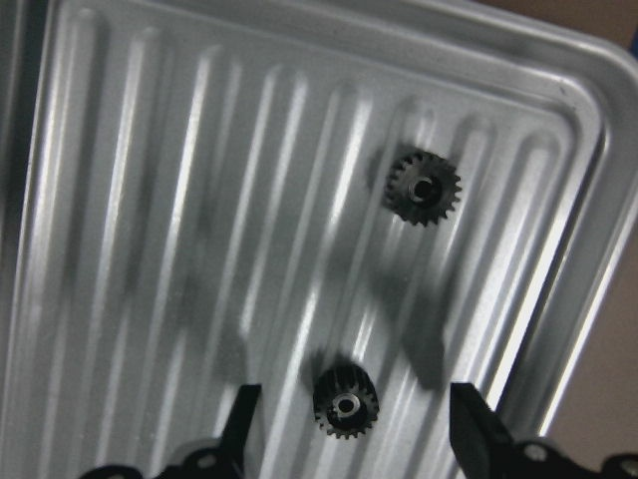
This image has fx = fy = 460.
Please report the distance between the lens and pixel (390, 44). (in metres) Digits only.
0.139
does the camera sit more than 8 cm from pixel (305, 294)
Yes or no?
Yes
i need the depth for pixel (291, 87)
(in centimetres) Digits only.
14.2
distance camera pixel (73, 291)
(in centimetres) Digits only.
15.6
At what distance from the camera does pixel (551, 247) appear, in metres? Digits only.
0.151
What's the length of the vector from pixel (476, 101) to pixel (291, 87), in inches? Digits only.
2.2
